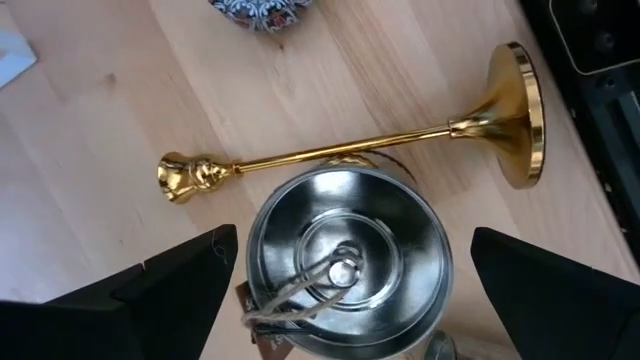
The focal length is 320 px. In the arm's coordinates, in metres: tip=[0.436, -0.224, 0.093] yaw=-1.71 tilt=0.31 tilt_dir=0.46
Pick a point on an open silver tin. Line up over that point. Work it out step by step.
Open silver tin: at (344, 265)
Where the gripper would land: (355, 231)
Offset right in the image ~ -0.004 m
Offset up in the image ~ -0.013 m
Image right, in the arm's axes = (cos(yaw), sin(yaw)) = (cos(-1.71), sin(-1.71)) = (-0.139, -0.990)
Image up, in the arm's axes = (-sin(yaw), cos(yaw)) = (0.990, -0.139)
Move = offset right * image right + offset up * image up = -0.004 * (-0.139, -0.990) + (-0.013) * (0.990, -0.139) = (-0.012, 0.006) m
New position = tip + move = (0.436, -0.224) + (-0.012, 0.006) = (0.424, -0.218) m
Distance to move = sqrt((-0.012)**2 + 0.006**2) = 0.013 m
Lined up already (within 0.02 m)? 0.013 < 0.02, so yes
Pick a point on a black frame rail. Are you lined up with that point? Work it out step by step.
Black frame rail: at (591, 40)
Where the gripper would land: (355, 231)
Offset right in the image ~ 0.102 m
Offset up in the image ~ 0.080 m
Image right, in the arm's axes = (cos(yaw), sin(yaw)) = (cos(-1.71), sin(-1.71)) = (-0.139, -0.990)
Image up, in the arm's axes = (-sin(yaw), cos(yaw)) = (0.990, -0.139)
Move = offset right * image right + offset up * image up = 0.102 * (-0.139, -0.990) + 0.080 * (0.990, -0.139) = (0.065, -0.112) m
New position = tip + move = (0.436, -0.224) + (0.065, -0.112) = (0.501, -0.336) m
Distance to move = sqrt(0.065**2 + (-0.112)**2) = 0.129 m
Lined up (within 0.02 m)? 0.129 >= 0.02, so no
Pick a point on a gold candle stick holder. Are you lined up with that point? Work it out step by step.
Gold candle stick holder: at (340, 150)
Where the gripper would land: (355, 231)
Offset right in the image ~ -0.016 m
Offset up in the image ~ 0.030 m
Image right, in the arm's axes = (cos(yaw), sin(yaw)) = (cos(-1.71), sin(-1.71)) = (-0.139, -0.990)
Image up, in the arm's axes = (-sin(yaw), cos(yaw)) = (0.990, -0.139)
Move = offset right * image right + offset up * image up = -0.016 * (-0.139, -0.990) + 0.030 * (0.990, -0.139) = (0.032, 0.012) m
New position = tip + move = (0.436, -0.224) + (0.032, 0.012) = (0.468, -0.212) m
Distance to move = sqrt(0.032**2 + 0.012**2) = 0.034 m
Lined up (within 0.02 m)? 0.034 >= 0.02, so no
